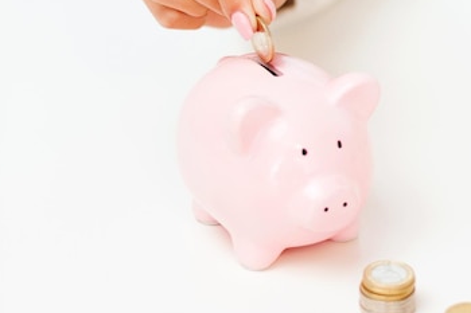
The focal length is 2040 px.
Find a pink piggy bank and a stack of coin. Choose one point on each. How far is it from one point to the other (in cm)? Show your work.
Pink piggy bank: at (277, 153), depth ≈ 90.4 cm
Stack of coin: at (388, 290), depth ≈ 88.8 cm
Offset across the image ≈ 7.7 cm
Depth offset = 90.4 − 88.8 = 1.6 cm
Distance = √(offset across the image² + depth offset²) = √(7.7² + 1.6²) = 7.9 cm
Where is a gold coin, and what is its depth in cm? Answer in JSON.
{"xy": [389, 278], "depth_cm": 89.7}
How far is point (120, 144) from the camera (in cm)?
102.7
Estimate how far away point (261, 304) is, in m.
0.90
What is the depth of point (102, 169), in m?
1.00
